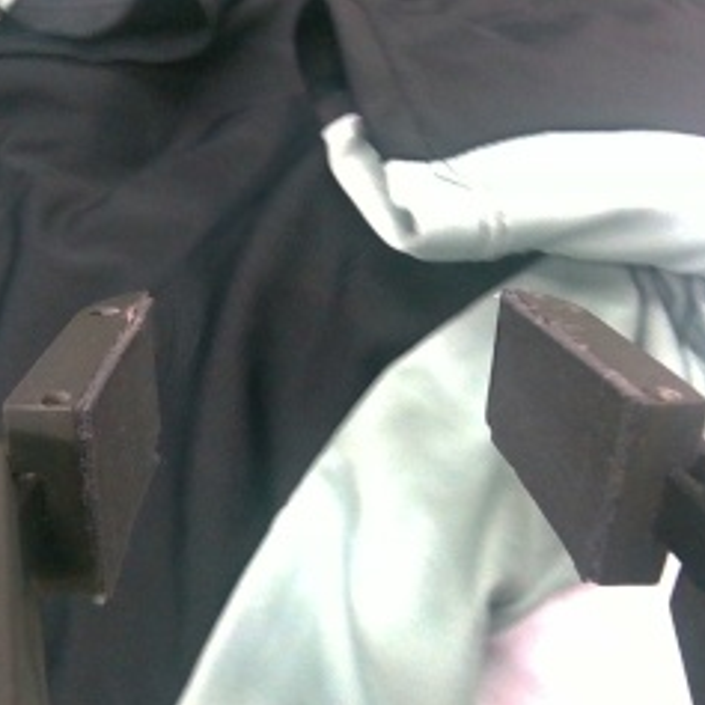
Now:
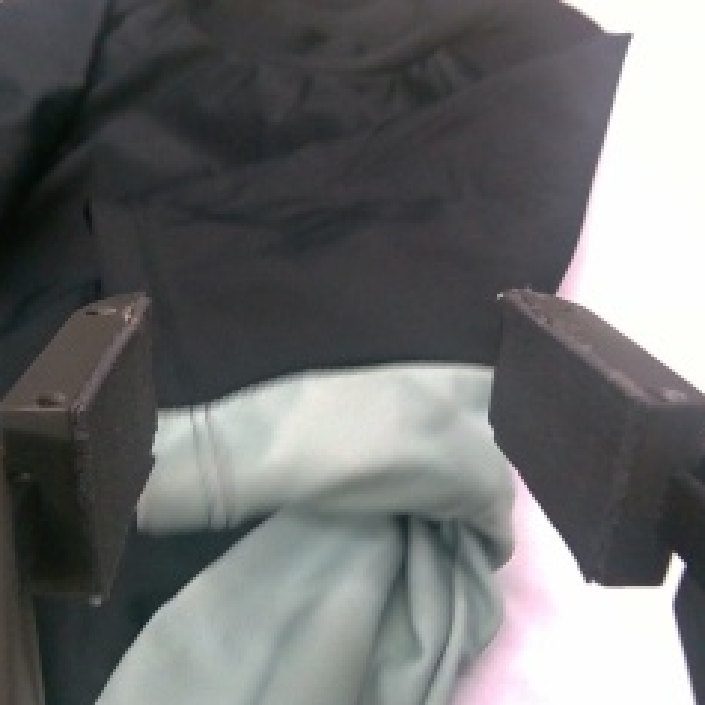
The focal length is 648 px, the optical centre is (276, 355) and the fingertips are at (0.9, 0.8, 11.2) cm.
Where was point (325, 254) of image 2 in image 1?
[552, 43]
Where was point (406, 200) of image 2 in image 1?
[619, 10]
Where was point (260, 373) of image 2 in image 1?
[501, 132]
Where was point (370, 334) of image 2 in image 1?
[610, 107]
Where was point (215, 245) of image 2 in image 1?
[444, 30]
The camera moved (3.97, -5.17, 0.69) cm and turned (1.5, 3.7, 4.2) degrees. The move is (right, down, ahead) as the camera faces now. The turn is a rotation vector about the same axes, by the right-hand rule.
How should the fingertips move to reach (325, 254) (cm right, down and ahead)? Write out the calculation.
Match in image 1: (552, 43)
Lens distortion: small
Corrected for the turn = (552, 43) rotated by (-1.5, -3.7, -4.2) degrees = (479, 54)
Parallax in y = 54 - 254 = -200 px
Pixels from centre = 54 - 355 = -301 px
Depth = (focal length * move down - pixels from centre * move ahead) / parallax = (648 * (-5.17) - (-301) * 0.69) / (-200) = (-3350.16 - (-207.69)) / (-200) = -3142.47 / (-200) = 15.7 cm
Right of the camera = (x - centre x) * depth / focal length = (325 - 276) * 15.7 / 648 = 1.2 cm
Down from the camera = (y - centre y) * depth / focal length = (254 - 355) * 15.7 / 648 = -2.4 cm
From the fingertips = (right, down, depth) - fingertips = (1.2, -2.4, 15.7) - (0.9, 0.8, 11.2) = (0.3, -3.2, 4.5) cm
Would the fingertips close on that exact spot? no
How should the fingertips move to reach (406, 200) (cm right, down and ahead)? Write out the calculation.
Match in image 1: (619, 10)
Lens distortion: small
Corrected for the turn = (619, 10) rotated by (-1.5, -3.7, -4.2) degrees = (539, 20)
Parallax in y = 20 - 200 = -180 px
Pixels from centre = 20 - 355 = -335 px
Depth = (focal length * move down - pixels from centre * move ahead) / parallax = (648 * (-5.17) - (-335) * 0.69) / (-180) = (-3350.16 - (-231.15)) / (-180) = -3119.01 / (-180) = 17.3 cm
Right of the camera = (x - centre x) * depth / focal length = (406 - 276) * 17.3 / 648 = 3.5 cm
Down from the camera = (y - centre y) * depth / focal length = (200 - 355) * 17.3 / 648 = -4.1 cm
From the fingertips = (right, down, depth) - fingertips = (3.5, -4.1, 17.3) - (0.9, 0.8, 11.2) = (2.6, -4.9, 6.1) cm
Would the fingertips close on that exact spot? no
